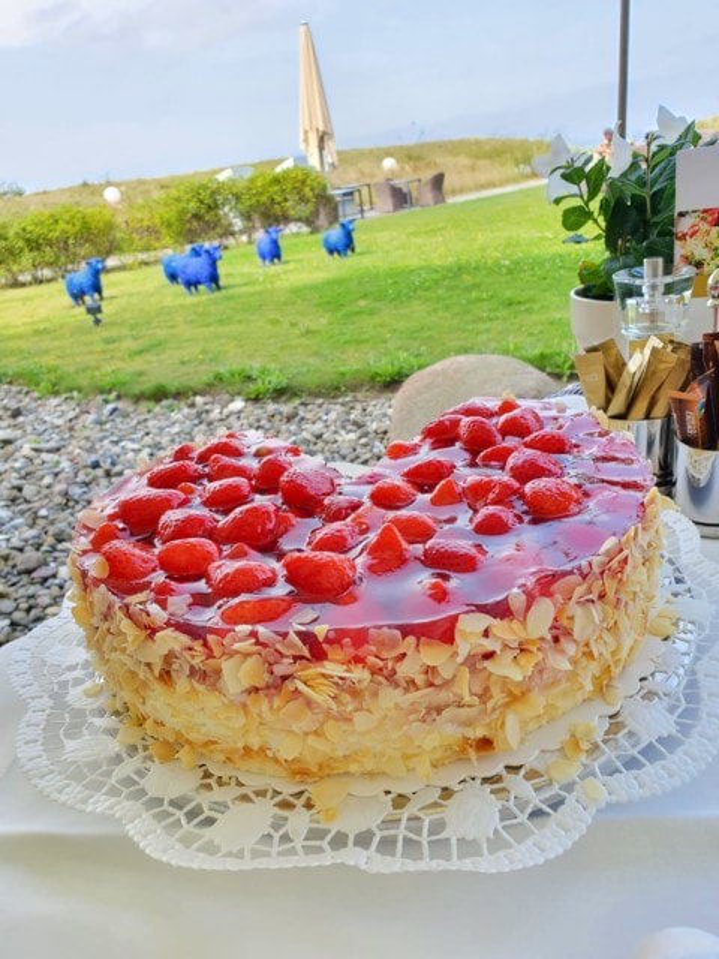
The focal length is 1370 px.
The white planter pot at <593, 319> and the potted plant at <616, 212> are 0.10 metres apart.
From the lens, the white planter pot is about 1.30 metres away.
